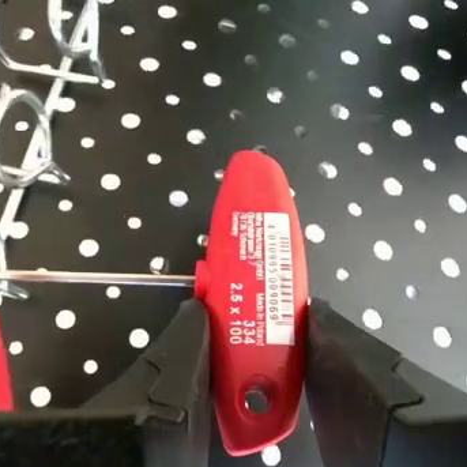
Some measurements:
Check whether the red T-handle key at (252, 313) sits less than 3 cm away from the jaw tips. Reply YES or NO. YES
